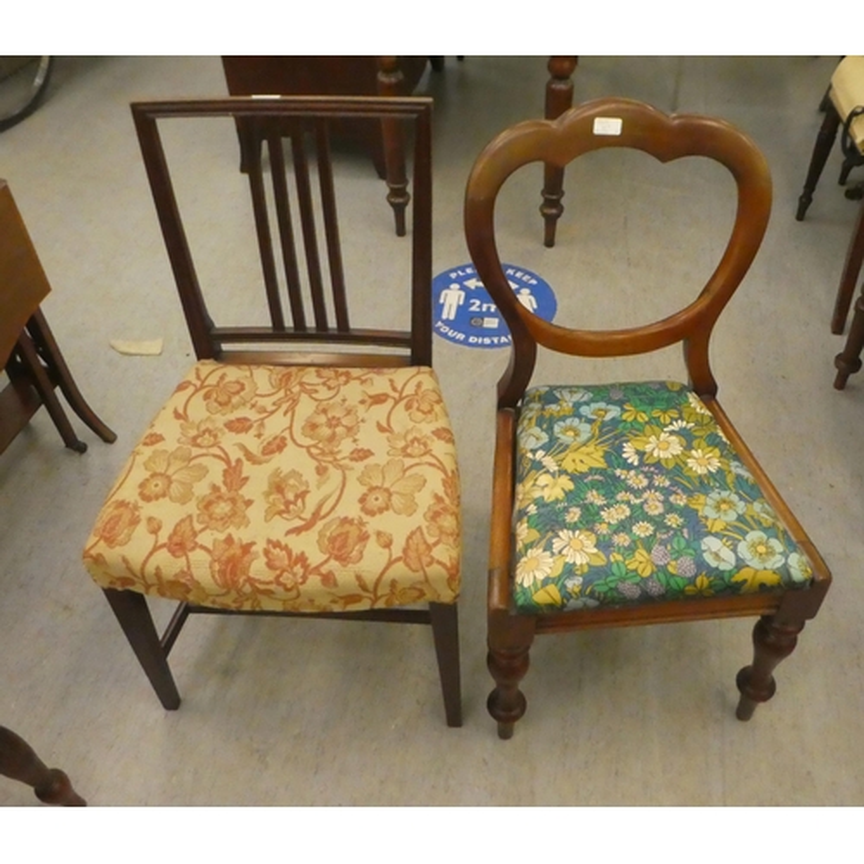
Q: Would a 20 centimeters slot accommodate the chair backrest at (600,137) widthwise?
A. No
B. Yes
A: A.
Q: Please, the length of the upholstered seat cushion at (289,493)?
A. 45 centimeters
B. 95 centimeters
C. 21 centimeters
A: A.
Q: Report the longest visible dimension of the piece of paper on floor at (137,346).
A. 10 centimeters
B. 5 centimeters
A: A.
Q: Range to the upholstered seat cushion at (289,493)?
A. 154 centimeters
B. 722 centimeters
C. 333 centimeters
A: A.
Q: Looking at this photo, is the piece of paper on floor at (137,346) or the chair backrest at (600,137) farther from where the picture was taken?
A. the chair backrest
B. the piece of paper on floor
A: B.
